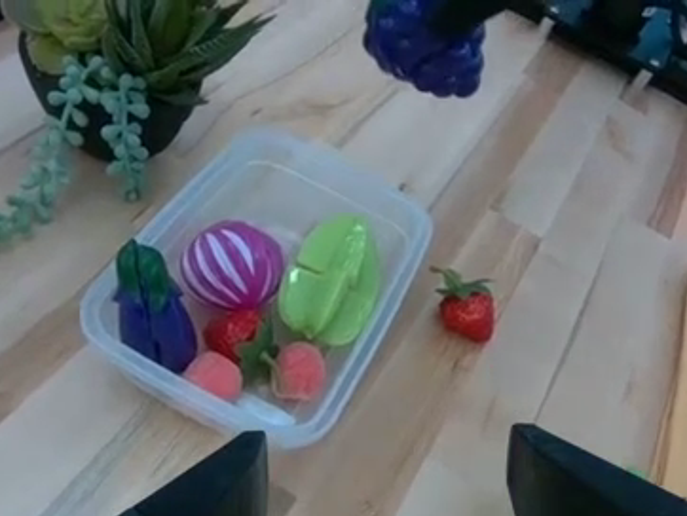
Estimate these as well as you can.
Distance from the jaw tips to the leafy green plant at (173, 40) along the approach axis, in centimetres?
Estimated 25.7 centimetres.
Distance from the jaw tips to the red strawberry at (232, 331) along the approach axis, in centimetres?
Estimated 18.5 centimetres.
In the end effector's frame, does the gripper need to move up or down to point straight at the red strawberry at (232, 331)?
It's down in the gripper's frame.
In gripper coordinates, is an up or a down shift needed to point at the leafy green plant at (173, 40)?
It's up in the gripper's frame.
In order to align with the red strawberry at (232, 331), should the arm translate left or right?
My answer: left.
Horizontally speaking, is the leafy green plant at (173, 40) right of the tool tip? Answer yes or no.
no
